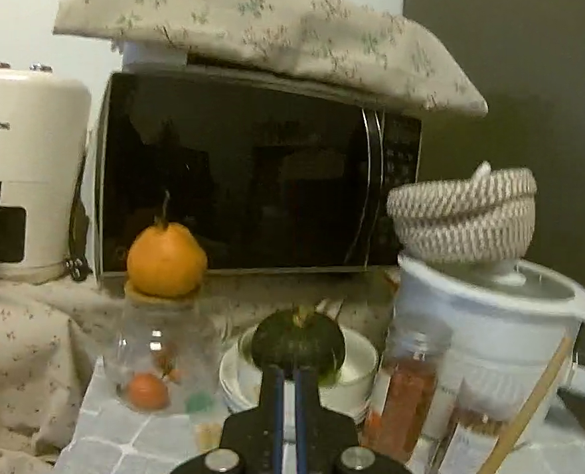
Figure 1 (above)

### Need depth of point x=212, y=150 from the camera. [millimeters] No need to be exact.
471

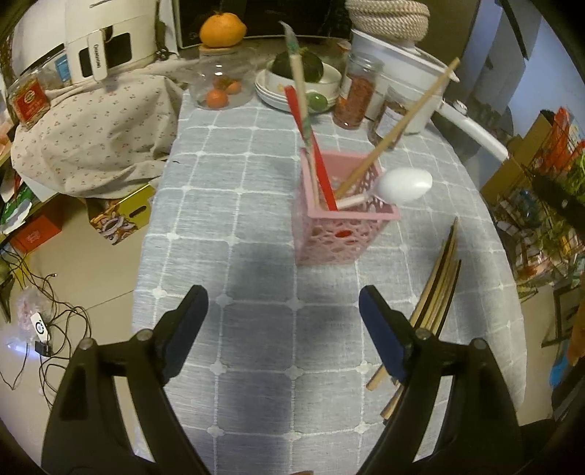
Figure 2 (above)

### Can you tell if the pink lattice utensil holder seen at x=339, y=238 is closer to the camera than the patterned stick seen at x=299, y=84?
No

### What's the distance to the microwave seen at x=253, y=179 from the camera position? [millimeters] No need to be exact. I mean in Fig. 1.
500

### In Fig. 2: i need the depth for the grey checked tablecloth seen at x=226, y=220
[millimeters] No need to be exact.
260

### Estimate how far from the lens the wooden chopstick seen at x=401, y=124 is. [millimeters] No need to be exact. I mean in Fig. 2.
160

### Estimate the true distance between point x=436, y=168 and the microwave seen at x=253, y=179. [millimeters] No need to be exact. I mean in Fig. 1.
475

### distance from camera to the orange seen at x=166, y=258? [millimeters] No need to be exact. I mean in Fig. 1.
370

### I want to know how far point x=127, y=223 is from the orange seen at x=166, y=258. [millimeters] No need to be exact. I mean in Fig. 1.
111

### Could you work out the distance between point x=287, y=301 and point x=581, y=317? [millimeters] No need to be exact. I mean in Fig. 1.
396

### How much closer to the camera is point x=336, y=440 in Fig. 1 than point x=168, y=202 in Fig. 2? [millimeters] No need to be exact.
181

